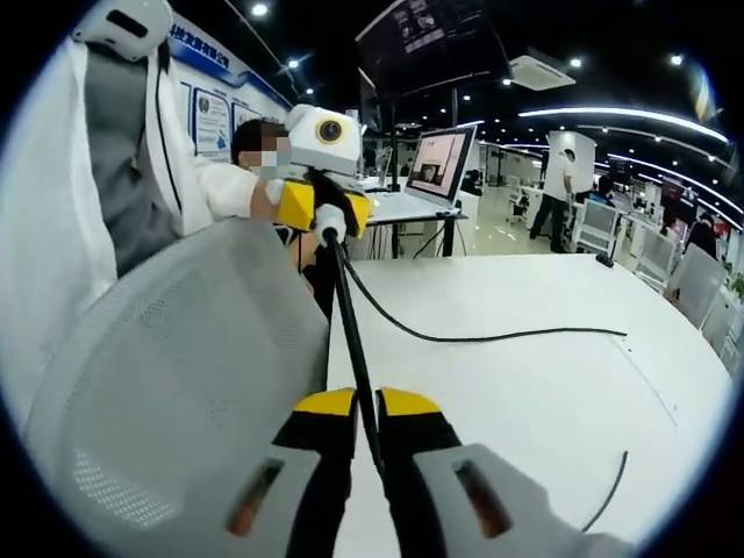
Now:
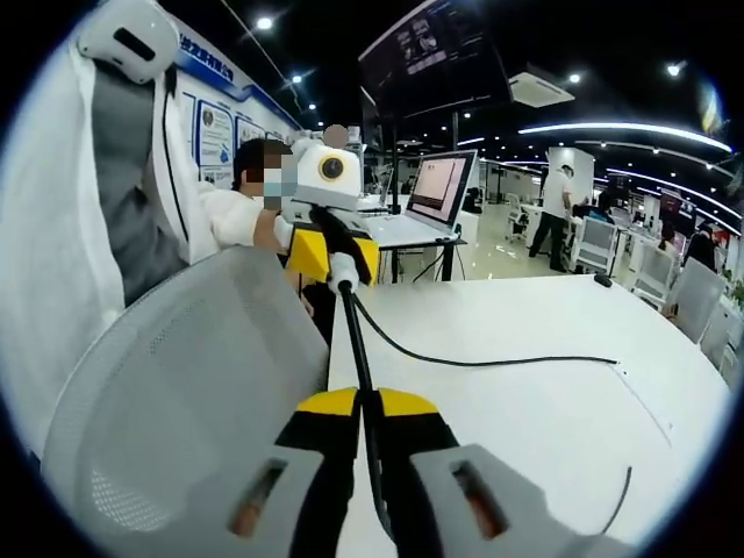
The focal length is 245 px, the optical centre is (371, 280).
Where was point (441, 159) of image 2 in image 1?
[440, 136]
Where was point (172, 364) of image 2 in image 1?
[165, 336]
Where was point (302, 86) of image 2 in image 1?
[299, 71]
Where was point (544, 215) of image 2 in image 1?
[545, 197]
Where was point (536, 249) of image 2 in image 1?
[537, 231]
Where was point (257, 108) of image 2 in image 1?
[254, 94]
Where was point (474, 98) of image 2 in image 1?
[473, 74]
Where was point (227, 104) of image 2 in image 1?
[223, 90]
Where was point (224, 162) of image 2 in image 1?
[222, 148]
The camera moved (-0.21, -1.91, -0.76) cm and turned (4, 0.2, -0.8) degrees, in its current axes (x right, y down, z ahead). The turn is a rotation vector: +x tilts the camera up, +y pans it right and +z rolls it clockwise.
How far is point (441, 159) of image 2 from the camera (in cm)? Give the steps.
Same point in image 1: (440, 136)
Lens distortion: too large to triangulate
Depth ≈ 69.7 cm
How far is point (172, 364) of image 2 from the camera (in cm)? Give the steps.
Same point in image 1: (165, 336)
Lens distortion: too large to triangulate
Depth ≈ 16.1 cm
